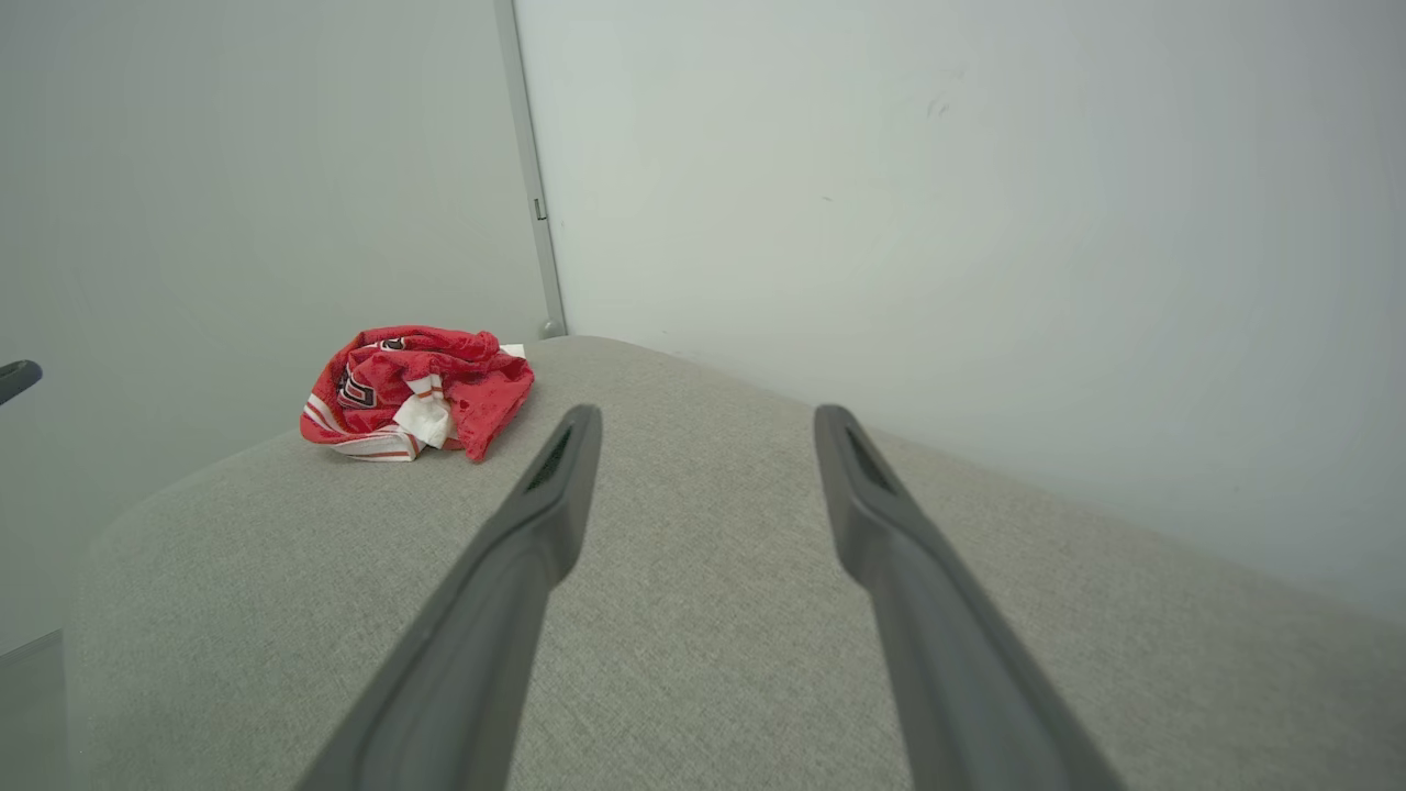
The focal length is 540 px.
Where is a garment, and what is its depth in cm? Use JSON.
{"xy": [422, 386], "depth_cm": 40.8}
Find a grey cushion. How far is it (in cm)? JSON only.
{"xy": [710, 682], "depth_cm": 25.2}
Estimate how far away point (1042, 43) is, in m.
0.433
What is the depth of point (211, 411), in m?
0.695
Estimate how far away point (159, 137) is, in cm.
58.5
